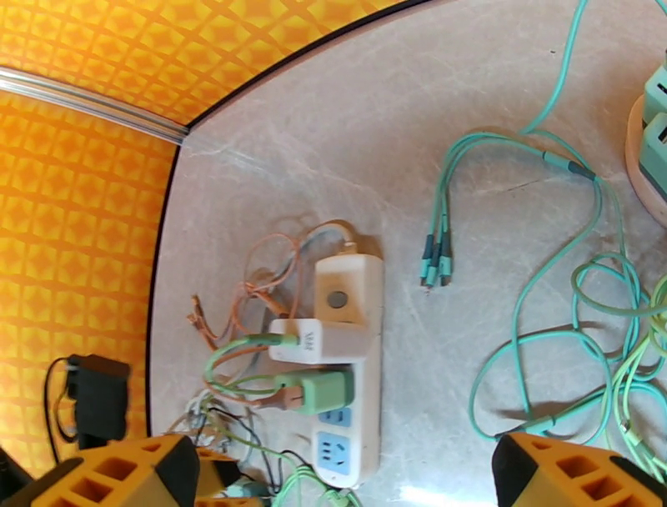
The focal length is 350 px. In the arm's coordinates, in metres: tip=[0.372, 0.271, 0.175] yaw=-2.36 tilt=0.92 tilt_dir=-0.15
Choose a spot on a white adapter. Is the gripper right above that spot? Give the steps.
White adapter: at (343, 331)
Where the gripper would land: (497, 383)
Gap right in the image ~ -0.087 m
Gap up in the image ~ 0.040 m
Image right, in the arm's axes = (cos(yaw), sin(yaw)) = (cos(-2.36), sin(-2.36)) = (-0.710, -0.704)
Image up, in the arm's axes = (-sin(yaw), cos(yaw)) = (0.704, -0.710)
Move = gap right * image right + gap up * image up = -0.087 * (-0.710, -0.704) + 0.040 * (0.704, -0.710) = (0.090, 0.033) m
Goal = tip + move = (0.372, 0.271) + (0.090, 0.033) = (0.462, 0.304) m
Distance to move = sqrt(0.090**2 + 0.033**2) = 0.096 m
Lined up (within 0.02 m)? 0.096 >= 0.02, so no
